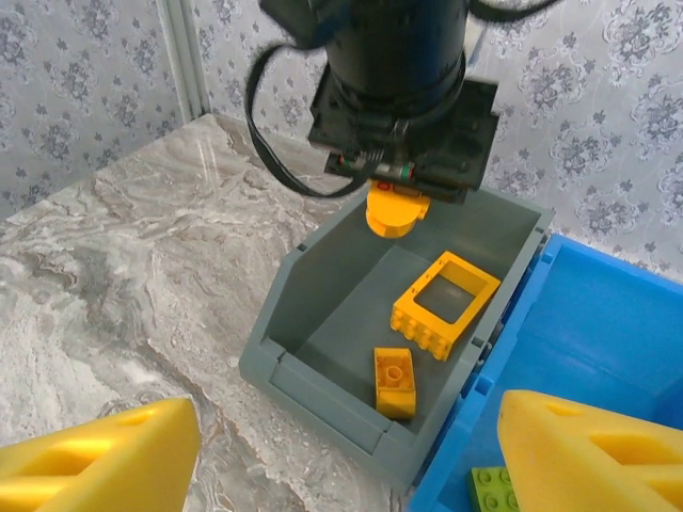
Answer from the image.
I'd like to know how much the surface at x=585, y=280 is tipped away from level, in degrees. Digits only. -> 87
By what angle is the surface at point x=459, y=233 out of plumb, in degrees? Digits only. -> 0
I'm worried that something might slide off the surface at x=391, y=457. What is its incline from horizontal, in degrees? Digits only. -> 50
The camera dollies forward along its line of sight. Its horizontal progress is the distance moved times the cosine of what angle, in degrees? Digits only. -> 45
